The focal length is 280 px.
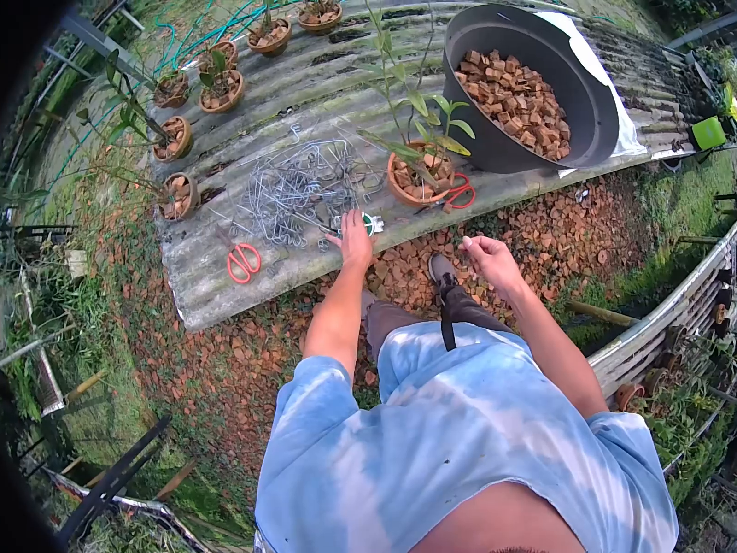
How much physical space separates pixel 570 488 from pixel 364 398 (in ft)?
4.233

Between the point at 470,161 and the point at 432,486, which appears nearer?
the point at 432,486

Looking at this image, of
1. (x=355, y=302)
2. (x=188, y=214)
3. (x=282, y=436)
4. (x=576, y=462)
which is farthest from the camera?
(x=188, y=214)

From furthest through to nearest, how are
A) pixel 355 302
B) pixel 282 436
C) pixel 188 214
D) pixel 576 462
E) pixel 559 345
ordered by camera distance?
pixel 188 214, pixel 355 302, pixel 559 345, pixel 282 436, pixel 576 462

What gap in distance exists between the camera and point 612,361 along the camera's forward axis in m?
0.755

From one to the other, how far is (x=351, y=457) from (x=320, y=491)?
4.8cm

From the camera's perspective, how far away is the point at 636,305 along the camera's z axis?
123.1cm

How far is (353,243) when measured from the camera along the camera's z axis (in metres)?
0.648

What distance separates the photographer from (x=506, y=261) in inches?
18.12

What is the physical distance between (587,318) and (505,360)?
4.722 ft

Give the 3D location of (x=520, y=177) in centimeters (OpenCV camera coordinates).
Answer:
(45.7, -31.1, 74.6)

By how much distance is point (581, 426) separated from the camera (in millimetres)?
208

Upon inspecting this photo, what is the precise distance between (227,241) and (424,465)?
29.43 inches

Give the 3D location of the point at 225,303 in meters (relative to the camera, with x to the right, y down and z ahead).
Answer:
(-0.424, 0.077, 0.755)

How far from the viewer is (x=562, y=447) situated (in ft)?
0.589

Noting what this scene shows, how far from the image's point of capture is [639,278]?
1.219m

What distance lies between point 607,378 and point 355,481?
3.715ft

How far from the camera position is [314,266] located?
76.3cm

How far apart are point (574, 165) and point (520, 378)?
49.1 cm

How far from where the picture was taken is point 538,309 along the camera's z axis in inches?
15.72

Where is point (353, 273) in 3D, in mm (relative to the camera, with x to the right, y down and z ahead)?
(-30, -6, 577)

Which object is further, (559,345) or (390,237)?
(390,237)
